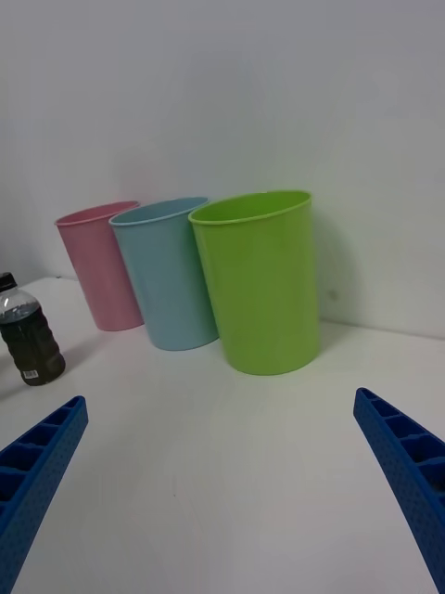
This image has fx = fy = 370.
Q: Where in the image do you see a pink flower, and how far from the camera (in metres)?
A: Not in the image
